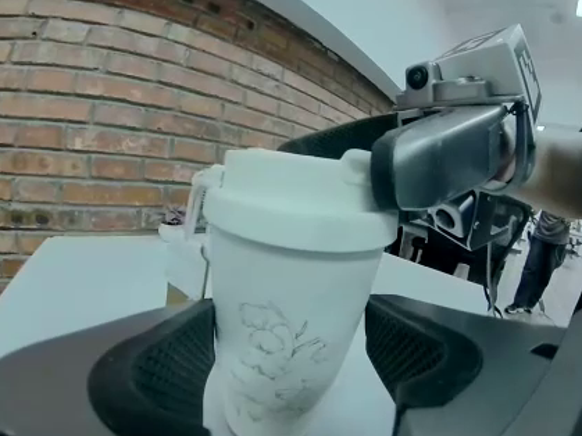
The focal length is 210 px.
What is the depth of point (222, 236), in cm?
6.5
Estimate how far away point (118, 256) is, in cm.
32.5
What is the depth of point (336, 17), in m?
0.535
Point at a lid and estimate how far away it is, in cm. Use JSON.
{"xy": [291, 200], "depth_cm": 5.7}
